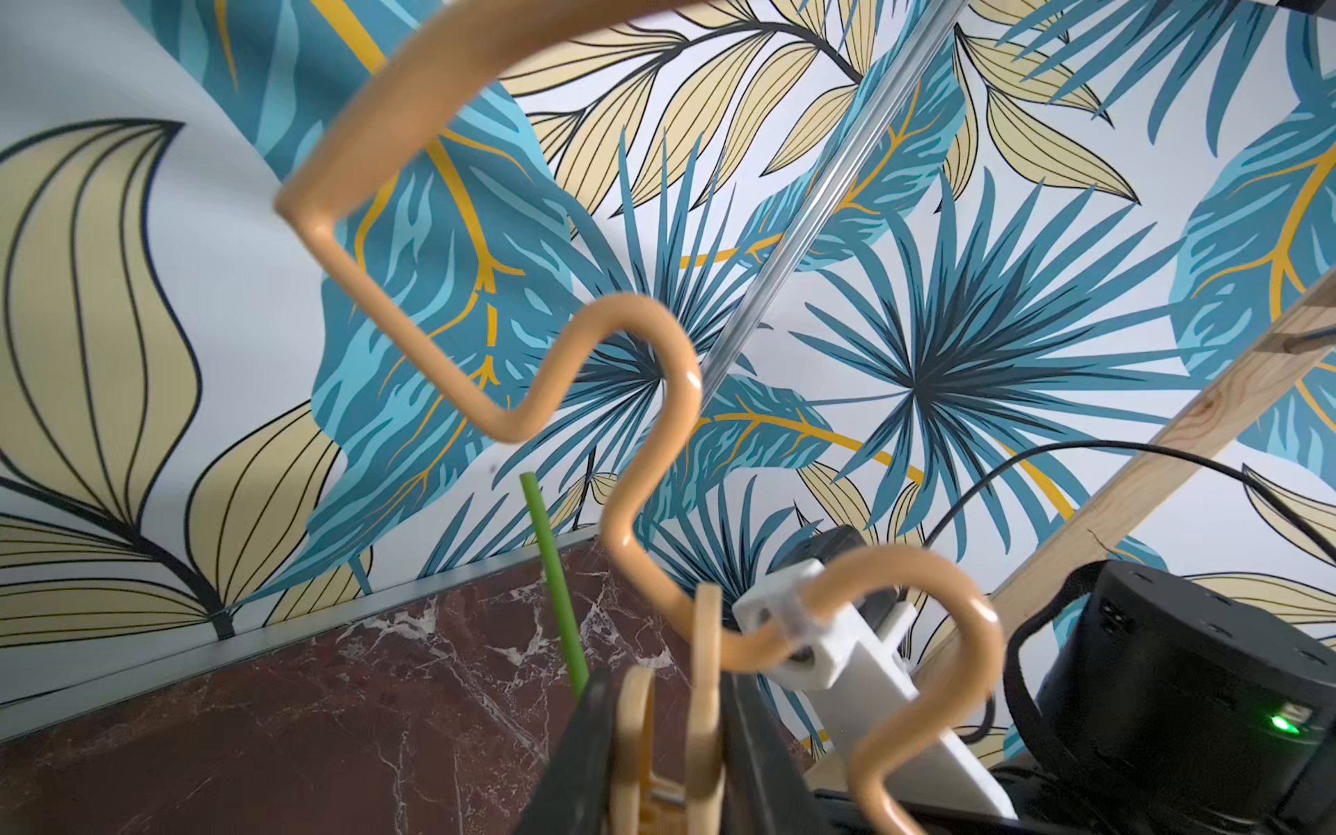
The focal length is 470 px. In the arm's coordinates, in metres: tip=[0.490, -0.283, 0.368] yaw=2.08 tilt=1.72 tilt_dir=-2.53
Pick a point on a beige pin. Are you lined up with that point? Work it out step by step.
Beige pin: pixel (705, 651)
Going straight down, the gripper lands at: (667, 680)
Gap right in the picture ~ 0.001 m
Gap up in the picture ~ -0.005 m (measured parallel to the ground, though from here the point appears above the landing spot)
Picture right, in the arm's axes = (cos(yaw), sin(yaw)) = (cos(2.08), sin(2.08)) = (-0.487, 0.873)
Picture up, in the arm's axes = (-sin(yaw), cos(yaw)) = (-0.873, -0.487)
Move = gap right * picture right + gap up * picture up = 0.001 * (-0.487, 0.873) + (-0.005) * (-0.873, -0.487) = (0.004, 0.003) m
Goal = tip + move = (0.490, -0.283) + (0.004, 0.003) = (0.494, -0.280) m
Length of the move = sqrt(0.004**2 + 0.003**2) = 0.005 m
Lined up (within 0.02 m)? 0.005 < 0.02, so yes
